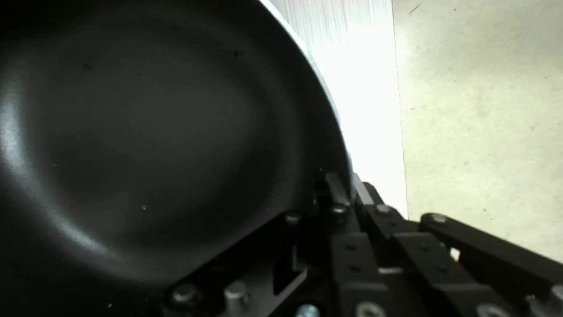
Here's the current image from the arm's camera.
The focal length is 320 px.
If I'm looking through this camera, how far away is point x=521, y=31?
1.158 m
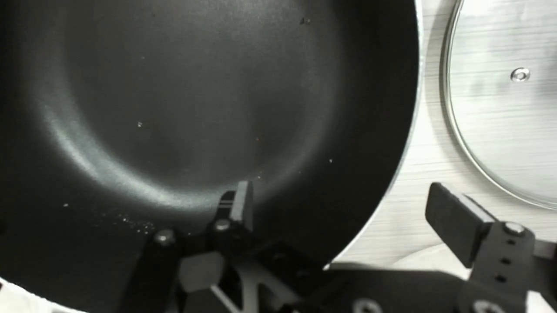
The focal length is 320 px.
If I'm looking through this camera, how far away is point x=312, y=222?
0.197 m
